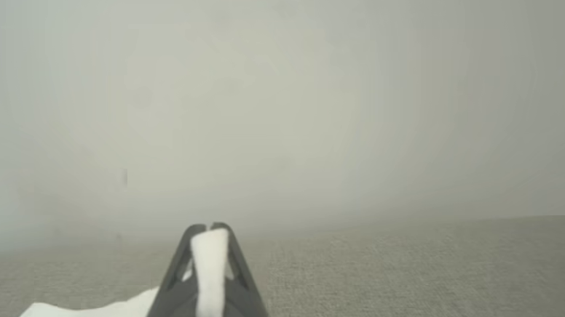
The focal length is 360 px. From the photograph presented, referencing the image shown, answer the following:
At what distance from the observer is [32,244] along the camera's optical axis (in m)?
0.416

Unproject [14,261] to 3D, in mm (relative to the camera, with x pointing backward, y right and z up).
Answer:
(-255, -220, -82)

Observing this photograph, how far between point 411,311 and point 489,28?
11.43 inches

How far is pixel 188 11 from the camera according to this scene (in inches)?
13.38

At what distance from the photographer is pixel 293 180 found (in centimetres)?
41.6

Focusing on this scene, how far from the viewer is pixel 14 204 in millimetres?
392

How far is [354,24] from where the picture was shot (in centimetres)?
36.2

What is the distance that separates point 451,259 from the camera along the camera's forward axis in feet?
0.769

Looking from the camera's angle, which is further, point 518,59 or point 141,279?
point 518,59

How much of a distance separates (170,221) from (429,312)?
314 mm

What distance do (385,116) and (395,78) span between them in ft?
0.120

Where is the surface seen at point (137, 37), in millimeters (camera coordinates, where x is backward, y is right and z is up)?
(-342, -136, 113)

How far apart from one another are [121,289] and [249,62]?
241mm

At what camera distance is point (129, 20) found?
13.20 inches

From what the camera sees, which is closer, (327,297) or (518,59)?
(327,297)

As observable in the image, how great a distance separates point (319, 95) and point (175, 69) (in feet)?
0.472

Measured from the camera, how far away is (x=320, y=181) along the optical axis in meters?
0.419

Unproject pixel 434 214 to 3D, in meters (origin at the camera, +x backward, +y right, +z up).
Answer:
(-0.446, 0.176, -0.067)

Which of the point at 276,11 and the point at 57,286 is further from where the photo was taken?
the point at 276,11

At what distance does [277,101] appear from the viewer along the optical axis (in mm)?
381

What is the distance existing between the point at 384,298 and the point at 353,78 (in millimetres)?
234
